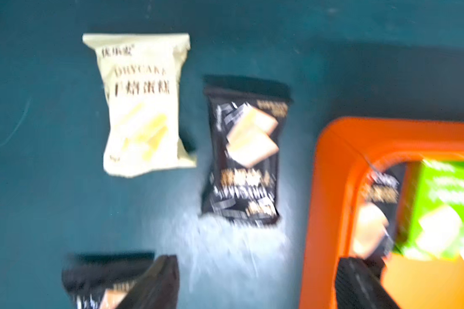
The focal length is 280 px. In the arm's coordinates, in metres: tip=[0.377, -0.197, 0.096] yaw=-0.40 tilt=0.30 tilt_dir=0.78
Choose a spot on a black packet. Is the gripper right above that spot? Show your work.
Black packet: pixel (247, 117)
Spot straight below the gripper: (245, 182)
Offset right in the image: about 0.002 m
Offset up in the image: about 0.037 m
Image right, in the arm's axes = (cos(yaw), sin(yaw)) = (cos(-0.40), sin(-0.40)) = (0.921, -0.389)
Image up, in the arm's axes = (-sin(yaw), cos(yaw)) = (0.389, 0.921)
Move = offset right * image right + offset up * image up = 0.002 * (0.921, -0.389) + 0.037 * (0.389, 0.921) = (0.016, 0.033) m
Target = tip + move = (0.377, -0.197) + (0.016, 0.033) = (0.393, -0.164) m
Length of the move = sqrt(0.016^2 + 0.033^2) = 0.037 m
Lined up (within 0.02 m)? 0.037 >= 0.02, so no
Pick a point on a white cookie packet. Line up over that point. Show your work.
White cookie packet: pixel (140, 62)
Spot straight below the gripper: (245, 182)
Offset right in the image: about -0.052 m
Offset up in the image: about 0.065 m
Image right, in the arm's axes = (cos(yaw), sin(yaw)) = (cos(-0.40), sin(-0.40)) = (0.921, -0.389)
Image up, in the arm's axes = (-sin(yaw), cos(yaw)) = (0.389, 0.921)
Move = offset right * image right + offset up * image up = -0.052 * (0.921, -0.389) + 0.065 * (0.389, 0.921) = (-0.023, 0.080) m
Target = tip + move = (0.377, -0.197) + (-0.023, 0.080) = (0.354, -0.117) m
Length of the move = sqrt((-0.023)^2 + 0.080^2) = 0.083 m
Lined up already (within 0.02 m)? 0.083 >= 0.02, so no
